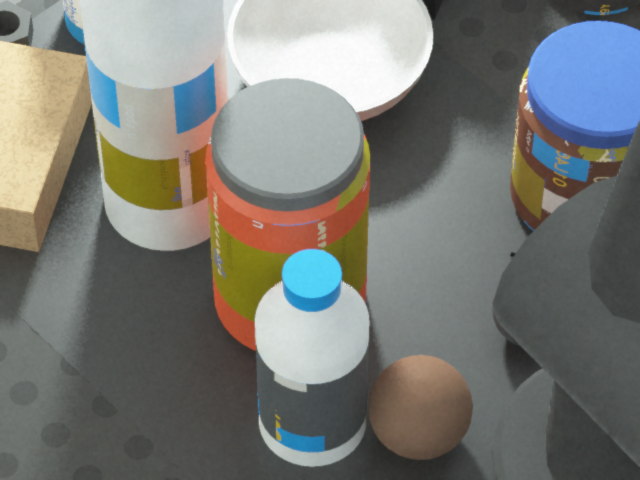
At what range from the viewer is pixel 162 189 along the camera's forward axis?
54.53 inches

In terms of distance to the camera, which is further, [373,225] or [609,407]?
[373,225]

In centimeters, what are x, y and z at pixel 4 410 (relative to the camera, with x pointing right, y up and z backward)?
(-17.6, -9.5, -137.1)

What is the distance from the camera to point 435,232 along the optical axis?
56.75 inches

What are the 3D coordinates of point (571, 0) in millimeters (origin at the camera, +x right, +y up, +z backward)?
(156, 148, -1526)

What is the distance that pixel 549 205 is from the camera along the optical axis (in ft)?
4.608

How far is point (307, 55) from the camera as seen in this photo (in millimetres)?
1514

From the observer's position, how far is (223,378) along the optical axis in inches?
54.46

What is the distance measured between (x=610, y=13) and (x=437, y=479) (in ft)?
1.142

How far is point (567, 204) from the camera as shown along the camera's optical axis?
1.195 metres

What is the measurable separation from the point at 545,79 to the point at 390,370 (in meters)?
0.185

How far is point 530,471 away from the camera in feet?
4.292

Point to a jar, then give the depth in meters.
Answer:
[574,115], 1.350 meters

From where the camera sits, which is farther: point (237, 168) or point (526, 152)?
point (526, 152)

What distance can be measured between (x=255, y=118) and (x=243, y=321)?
0.132m

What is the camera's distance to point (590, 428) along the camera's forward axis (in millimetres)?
1238

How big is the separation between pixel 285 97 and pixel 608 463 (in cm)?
25.6

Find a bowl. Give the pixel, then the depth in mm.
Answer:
(335,46), 1518 mm

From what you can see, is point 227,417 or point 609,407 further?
point 227,417
